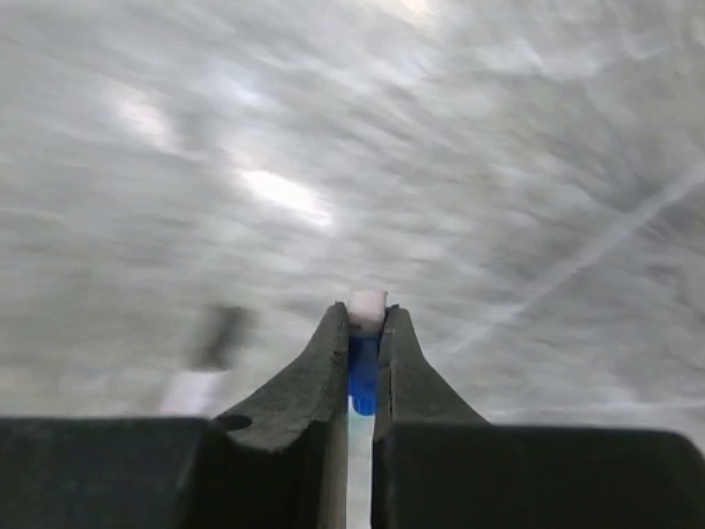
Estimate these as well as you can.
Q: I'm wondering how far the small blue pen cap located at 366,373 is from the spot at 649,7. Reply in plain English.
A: ~17.1 cm
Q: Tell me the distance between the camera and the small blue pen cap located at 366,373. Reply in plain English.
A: Estimated at 11.3 cm.
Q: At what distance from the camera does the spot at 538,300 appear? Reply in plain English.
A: 22.6 cm, roughly.
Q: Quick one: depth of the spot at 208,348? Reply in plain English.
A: Its depth is about 26.9 cm.
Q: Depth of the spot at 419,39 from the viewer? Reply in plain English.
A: The depth is 20.8 cm.
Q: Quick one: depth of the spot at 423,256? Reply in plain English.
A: That's 23.2 cm.
